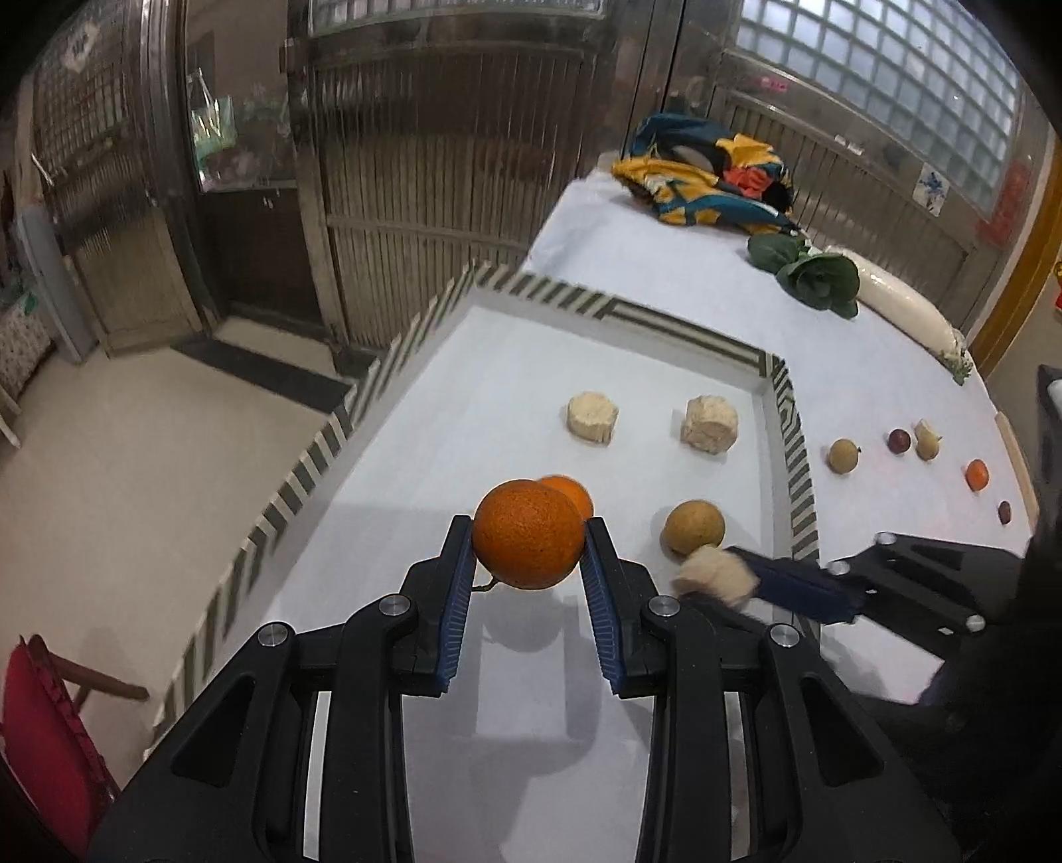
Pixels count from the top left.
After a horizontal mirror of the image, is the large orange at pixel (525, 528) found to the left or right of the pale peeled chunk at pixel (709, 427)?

right

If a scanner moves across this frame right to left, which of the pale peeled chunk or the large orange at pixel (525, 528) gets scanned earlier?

the pale peeled chunk

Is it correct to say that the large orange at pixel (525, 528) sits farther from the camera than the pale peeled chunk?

no

